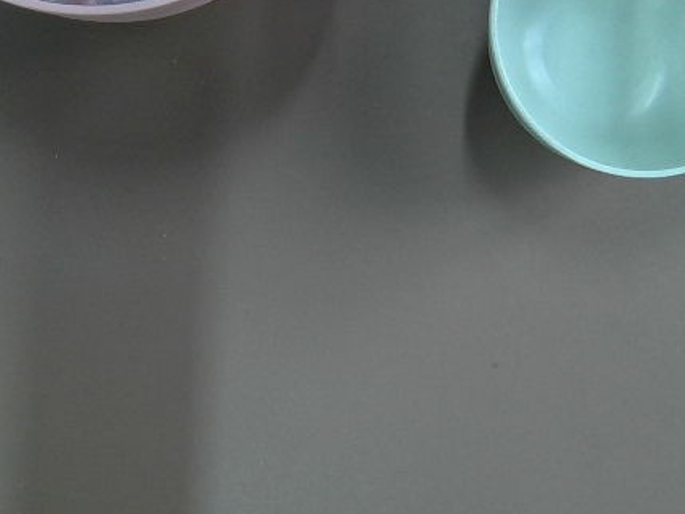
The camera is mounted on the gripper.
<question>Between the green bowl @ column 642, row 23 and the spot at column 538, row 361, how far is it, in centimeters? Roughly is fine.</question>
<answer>18 cm</answer>
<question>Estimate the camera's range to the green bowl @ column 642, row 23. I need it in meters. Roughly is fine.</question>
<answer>0.37 m</answer>
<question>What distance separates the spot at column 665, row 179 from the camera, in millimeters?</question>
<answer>381 mm</answer>
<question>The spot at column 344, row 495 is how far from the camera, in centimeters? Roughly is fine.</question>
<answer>38 cm</answer>
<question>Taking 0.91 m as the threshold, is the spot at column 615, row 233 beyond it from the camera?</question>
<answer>No</answer>
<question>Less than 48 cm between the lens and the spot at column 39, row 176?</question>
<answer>Yes</answer>
